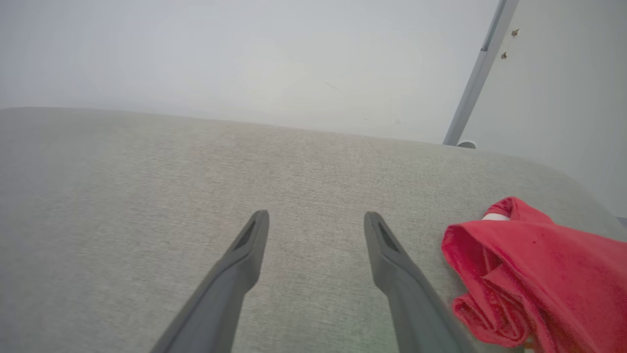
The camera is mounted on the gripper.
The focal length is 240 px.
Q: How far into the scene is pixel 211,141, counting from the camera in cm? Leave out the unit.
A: 30.7
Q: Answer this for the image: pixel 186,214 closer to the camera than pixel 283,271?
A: no
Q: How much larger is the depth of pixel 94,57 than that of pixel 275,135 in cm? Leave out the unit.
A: 16.9
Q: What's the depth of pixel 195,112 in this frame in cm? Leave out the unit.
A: 54.6
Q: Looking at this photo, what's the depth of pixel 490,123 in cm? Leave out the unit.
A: 48.3
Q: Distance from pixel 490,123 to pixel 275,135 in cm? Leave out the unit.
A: 44.7
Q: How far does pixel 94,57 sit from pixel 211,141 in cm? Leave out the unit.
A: 44.2
